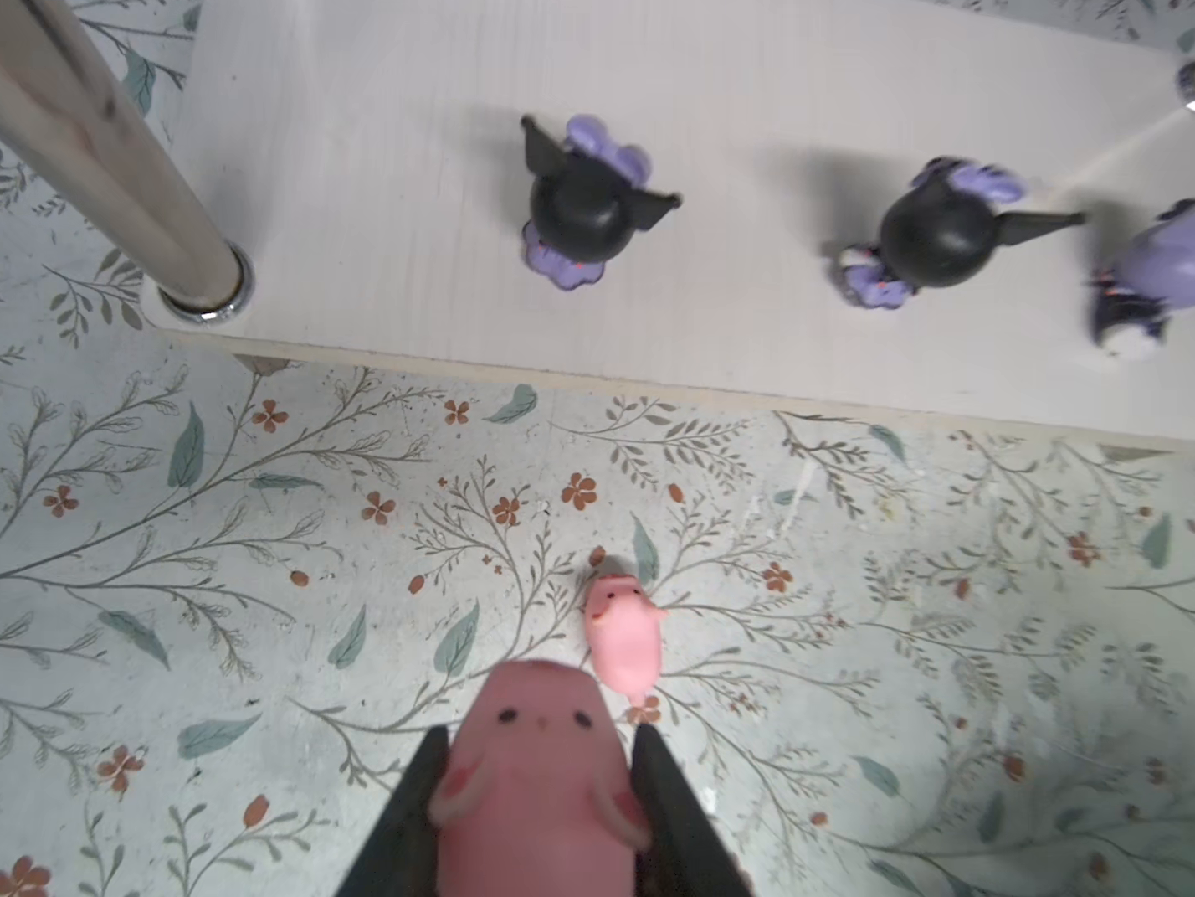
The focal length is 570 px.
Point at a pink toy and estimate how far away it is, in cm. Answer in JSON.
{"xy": [535, 815], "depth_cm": 7.3}
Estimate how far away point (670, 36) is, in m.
0.25
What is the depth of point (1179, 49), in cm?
39.3
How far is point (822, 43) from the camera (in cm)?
26.0
